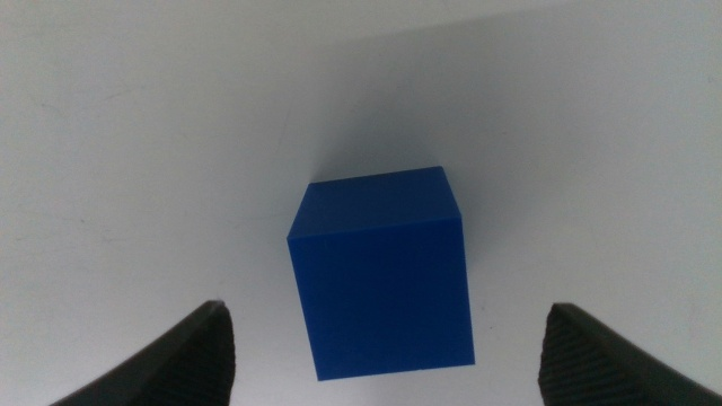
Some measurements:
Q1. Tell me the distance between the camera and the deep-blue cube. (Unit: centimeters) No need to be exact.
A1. Roughly 14 cm from the viewpoint.

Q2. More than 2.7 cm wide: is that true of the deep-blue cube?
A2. yes

